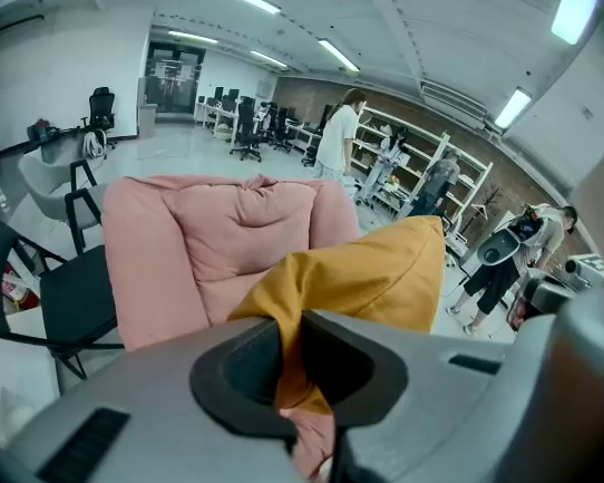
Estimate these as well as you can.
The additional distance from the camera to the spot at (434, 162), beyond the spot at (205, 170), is 0.5 meters.
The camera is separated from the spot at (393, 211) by 3.6 meters.
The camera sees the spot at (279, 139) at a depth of 4.5 meters.
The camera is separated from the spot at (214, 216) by 0.3 meters.
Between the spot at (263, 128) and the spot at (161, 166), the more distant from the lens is the spot at (263, 128).
